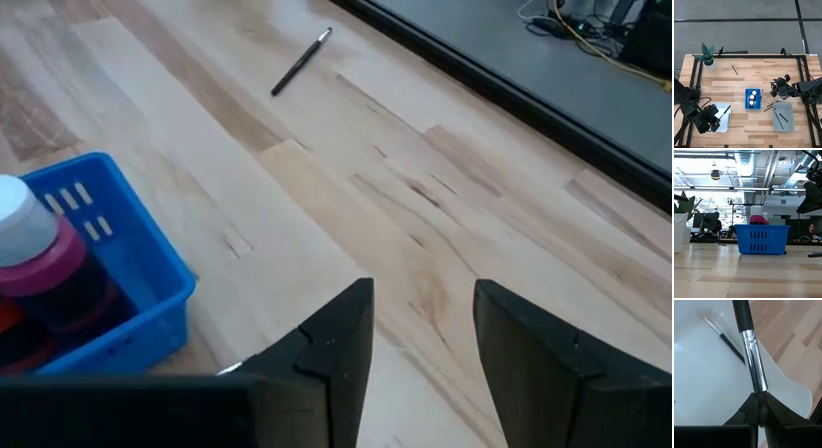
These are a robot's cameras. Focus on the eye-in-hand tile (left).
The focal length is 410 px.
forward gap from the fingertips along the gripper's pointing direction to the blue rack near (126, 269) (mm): 117
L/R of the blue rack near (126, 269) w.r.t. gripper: left
